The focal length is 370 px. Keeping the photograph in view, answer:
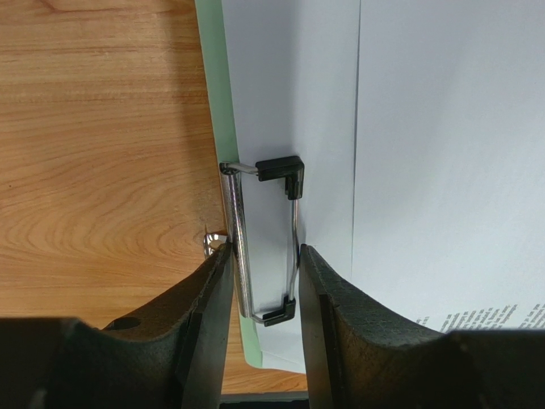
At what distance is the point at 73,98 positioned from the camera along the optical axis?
111mm

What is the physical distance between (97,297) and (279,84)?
0.452 ft

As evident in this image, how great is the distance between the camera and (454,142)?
129mm

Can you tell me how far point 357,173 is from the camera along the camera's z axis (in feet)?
0.445

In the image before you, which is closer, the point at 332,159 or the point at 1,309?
the point at 332,159

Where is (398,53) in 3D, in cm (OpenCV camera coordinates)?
(3.6, -4.3, 10.6)

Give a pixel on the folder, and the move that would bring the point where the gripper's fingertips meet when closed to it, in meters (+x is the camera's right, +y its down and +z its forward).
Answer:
[214, 85], offset (-0.015, -0.056, -0.039)

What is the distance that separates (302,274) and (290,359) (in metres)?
0.126

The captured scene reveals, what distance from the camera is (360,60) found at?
10.7 cm

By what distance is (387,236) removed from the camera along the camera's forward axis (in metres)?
0.159

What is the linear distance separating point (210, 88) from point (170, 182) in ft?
0.132

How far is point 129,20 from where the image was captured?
0.098m

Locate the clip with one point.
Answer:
[239,242]

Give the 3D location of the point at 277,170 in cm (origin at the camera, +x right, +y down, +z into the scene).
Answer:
(0.2, -1.2, 12.8)

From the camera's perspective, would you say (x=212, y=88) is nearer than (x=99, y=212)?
Yes

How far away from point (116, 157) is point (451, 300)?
0.175 meters

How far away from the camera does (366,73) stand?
11.0 centimetres

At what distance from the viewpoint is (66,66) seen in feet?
0.343

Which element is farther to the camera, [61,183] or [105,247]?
[105,247]
